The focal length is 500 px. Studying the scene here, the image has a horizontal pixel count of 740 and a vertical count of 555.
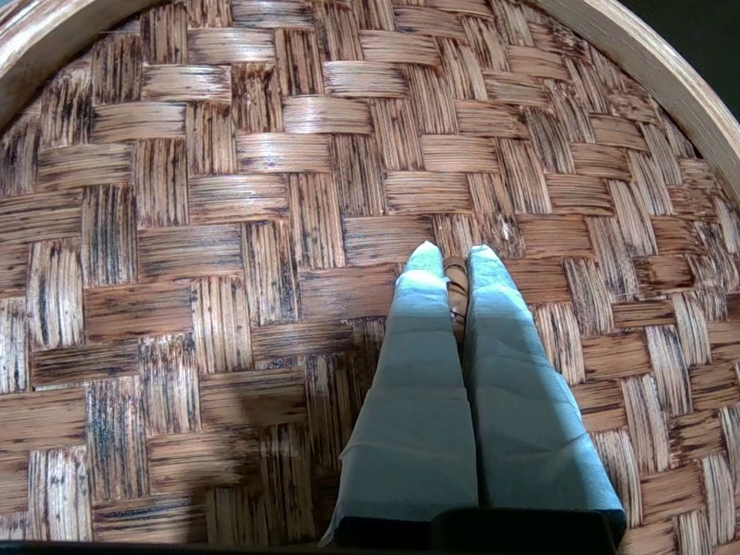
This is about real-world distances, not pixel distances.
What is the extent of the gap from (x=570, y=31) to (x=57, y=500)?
0.682 feet

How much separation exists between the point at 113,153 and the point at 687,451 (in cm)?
18.9

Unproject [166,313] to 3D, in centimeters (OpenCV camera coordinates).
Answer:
(-5.2, 0.9, 13.5)

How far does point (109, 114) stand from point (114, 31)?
28 mm

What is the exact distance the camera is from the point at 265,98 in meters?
0.154

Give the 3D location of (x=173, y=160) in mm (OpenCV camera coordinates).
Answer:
(-54, -32, 145)

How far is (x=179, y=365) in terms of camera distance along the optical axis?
0.132 m

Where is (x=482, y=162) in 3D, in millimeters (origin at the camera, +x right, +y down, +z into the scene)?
(36, -37, 158)

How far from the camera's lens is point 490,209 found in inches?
6.08

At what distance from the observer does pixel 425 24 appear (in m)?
0.166

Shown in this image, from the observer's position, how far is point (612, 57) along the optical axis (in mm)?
174

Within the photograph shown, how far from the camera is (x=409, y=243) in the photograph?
148mm

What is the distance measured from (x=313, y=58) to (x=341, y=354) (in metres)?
0.092

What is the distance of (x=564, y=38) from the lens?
0.173m

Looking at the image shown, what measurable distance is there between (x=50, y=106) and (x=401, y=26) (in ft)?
0.347

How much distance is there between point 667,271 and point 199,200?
147 mm

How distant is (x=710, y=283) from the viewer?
15.9 centimetres

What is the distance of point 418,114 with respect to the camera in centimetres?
15.9
